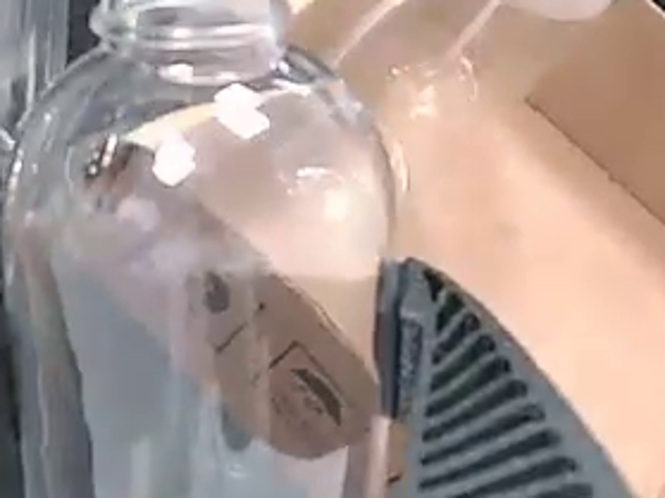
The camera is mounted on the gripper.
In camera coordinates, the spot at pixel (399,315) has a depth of 12.2 centimetres.
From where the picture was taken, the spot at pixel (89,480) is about 11.6 centimetres away.
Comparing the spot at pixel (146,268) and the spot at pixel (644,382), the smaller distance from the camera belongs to the spot at pixel (146,268).
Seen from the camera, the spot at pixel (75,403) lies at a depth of 11.4 centimetres.
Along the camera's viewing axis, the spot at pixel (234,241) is 10.7 centimetres out.
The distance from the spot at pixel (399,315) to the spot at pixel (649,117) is 20.9 centimetres.
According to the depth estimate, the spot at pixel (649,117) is 31.0 centimetres from the camera.
